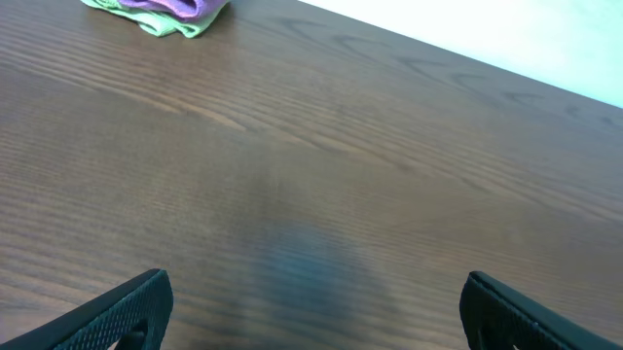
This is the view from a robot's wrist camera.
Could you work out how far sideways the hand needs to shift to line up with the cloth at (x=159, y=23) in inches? 7.0 inches left
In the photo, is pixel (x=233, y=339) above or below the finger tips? below
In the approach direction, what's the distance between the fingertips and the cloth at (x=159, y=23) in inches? 12.8 inches
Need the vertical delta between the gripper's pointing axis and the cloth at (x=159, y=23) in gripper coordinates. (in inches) 2.8 inches up
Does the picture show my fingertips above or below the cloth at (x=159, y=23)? below
